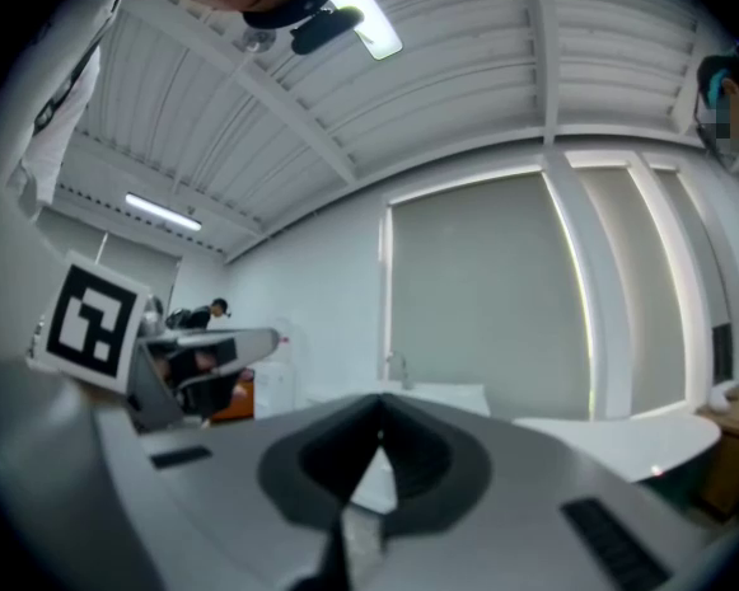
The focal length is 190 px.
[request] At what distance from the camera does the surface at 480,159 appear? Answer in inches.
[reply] Its depth is about 53.1 inches.
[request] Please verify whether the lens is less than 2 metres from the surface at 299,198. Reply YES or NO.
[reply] NO
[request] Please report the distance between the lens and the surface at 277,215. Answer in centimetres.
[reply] Somewhere near 268.3 centimetres.
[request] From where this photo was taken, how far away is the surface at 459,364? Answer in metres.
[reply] About 1.267 metres.
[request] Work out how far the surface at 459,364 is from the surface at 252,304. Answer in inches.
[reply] roughly 116.4 inches
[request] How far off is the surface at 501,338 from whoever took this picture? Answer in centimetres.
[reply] I'd estimate 115.3 centimetres.
